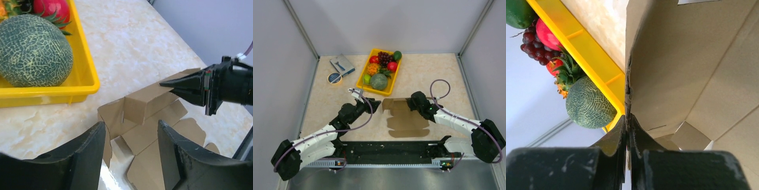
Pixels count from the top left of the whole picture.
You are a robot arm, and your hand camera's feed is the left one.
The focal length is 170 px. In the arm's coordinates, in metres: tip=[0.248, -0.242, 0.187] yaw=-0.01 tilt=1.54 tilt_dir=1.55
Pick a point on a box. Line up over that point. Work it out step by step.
Box: pixel (153, 128)
Spot straight below the gripper: (87, 173)
Error right in the picture ≈ 0.133 m
Error up in the picture ≈ 0.114 m
Picture right, in the arm's axes = (cos(yaw), sin(yaw)) = (cos(-0.01), sin(-0.01)) = (1.000, -0.010)
Picture up, in the arm's axes = (-sin(yaw), cos(yaw)) = (0.010, 1.000)
Move = error right * picture right + error up * picture up = 0.133 * (1.000, -0.010) + 0.114 * (0.010, 1.000) = (0.134, 0.113) m
New position = tip + move = (0.248, -0.242) + (0.134, 0.113) = (0.382, -0.129) m
Distance to move = sqrt(0.134^2 + 0.113^2) = 0.175 m
Lined up before the move (within 0.02 m)? 0.175 >= 0.02, so no
